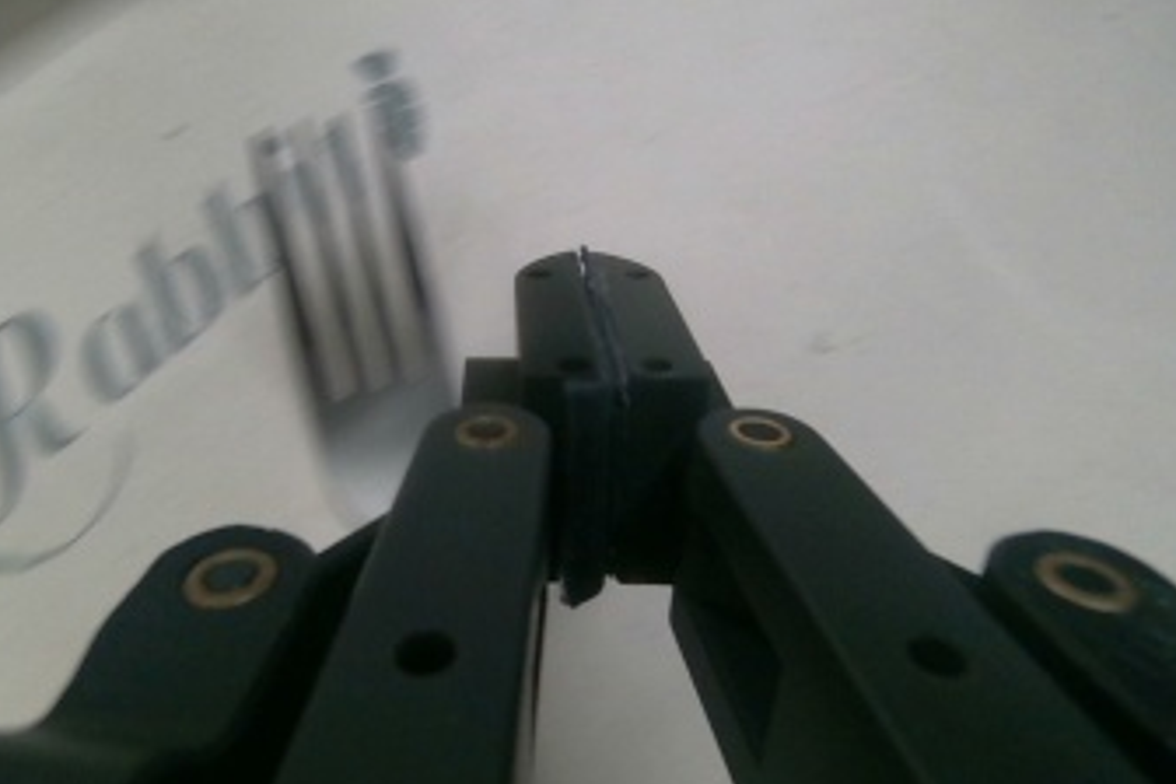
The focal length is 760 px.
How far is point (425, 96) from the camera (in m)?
0.13
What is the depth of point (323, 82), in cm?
12.8
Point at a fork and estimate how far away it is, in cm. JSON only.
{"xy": [362, 316], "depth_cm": 12.5}
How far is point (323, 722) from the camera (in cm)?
4.8
